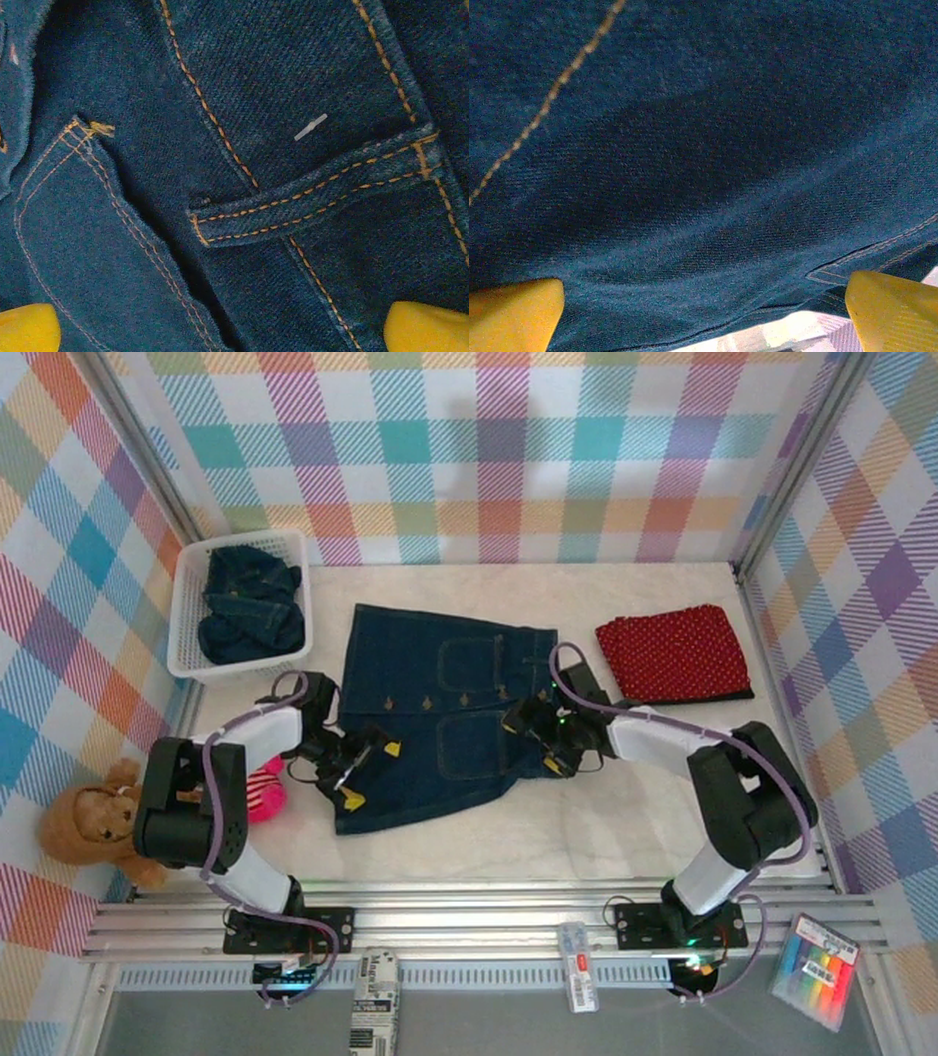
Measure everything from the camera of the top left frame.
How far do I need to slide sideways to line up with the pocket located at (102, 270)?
5.9 centimetres left

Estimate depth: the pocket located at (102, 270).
about 16.7 centimetres

